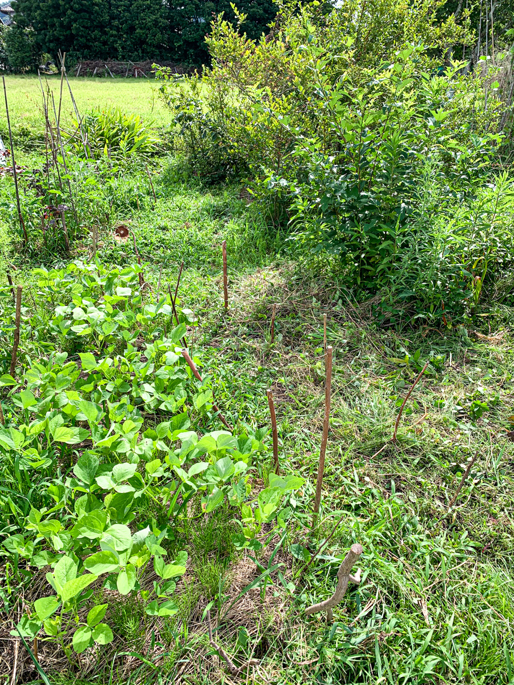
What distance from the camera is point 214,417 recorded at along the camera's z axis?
203cm

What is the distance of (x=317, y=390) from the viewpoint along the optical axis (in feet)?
7.50

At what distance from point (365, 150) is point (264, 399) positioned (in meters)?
1.61

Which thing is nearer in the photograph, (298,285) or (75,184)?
(298,285)

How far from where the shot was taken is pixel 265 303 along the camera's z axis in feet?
9.69

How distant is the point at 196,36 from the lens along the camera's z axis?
74.6 ft

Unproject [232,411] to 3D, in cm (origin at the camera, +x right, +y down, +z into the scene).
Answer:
(-13, 36, 217)

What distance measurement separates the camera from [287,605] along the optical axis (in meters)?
1.39

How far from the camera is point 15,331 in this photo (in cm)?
200

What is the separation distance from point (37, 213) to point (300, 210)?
7.96ft

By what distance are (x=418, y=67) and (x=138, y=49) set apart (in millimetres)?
24156

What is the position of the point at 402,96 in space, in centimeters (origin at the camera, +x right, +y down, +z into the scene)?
(105, -177, 298)

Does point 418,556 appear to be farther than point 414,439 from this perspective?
No

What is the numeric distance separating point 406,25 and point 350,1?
25.5 inches

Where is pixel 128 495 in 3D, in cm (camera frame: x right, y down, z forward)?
(-43, 52, 140)

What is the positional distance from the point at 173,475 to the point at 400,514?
929mm

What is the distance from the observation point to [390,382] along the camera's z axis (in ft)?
7.46

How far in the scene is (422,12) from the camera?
454cm

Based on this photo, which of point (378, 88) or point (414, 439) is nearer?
point (414, 439)

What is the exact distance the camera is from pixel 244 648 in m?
1.27

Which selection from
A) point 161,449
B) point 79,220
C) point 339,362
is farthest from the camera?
point 79,220

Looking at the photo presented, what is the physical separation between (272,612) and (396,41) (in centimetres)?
534

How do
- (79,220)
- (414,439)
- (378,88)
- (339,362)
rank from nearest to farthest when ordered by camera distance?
(414,439)
(339,362)
(378,88)
(79,220)
